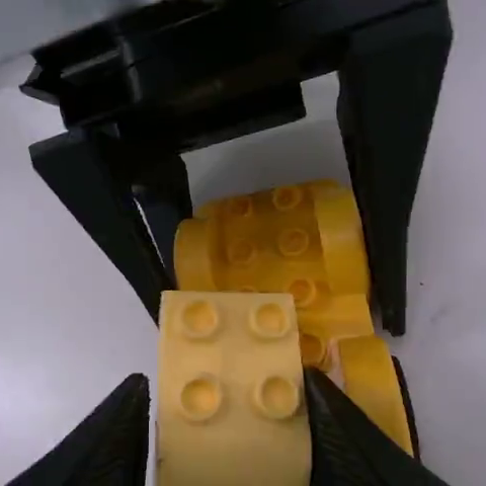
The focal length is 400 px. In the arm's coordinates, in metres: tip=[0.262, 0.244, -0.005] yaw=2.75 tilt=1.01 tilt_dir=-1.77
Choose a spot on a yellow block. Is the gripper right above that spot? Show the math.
Yellow block: at (230, 349)
Spot straight below the gripper: (225, 393)
Error right in the picture ≈ 0.005 m
Error up in the picture ≈ 0.006 m
Picture right, in the arm's axes = (cos(yaw), sin(yaw)) = (cos(2.75), sin(2.75)) = (-0.924, 0.382)
Picture up, in the arm's axes = (-sin(yaw), cos(yaw)) = (-0.382, -0.924)
Move = error right * picture right + error up * picture up = 0.005 * (-0.924, 0.382) + 0.006 * (-0.382, -0.924) = (-0.007, -0.004) m
Goal = tip + move = (0.262, 0.244) + (-0.007, -0.004) = (0.255, 0.240) m
Distance to move = sqrt((-0.007)^2 + (-0.004)^2) = 0.008 m
Lined up (within 0.02 m)? 0.008 < 0.02, so yes
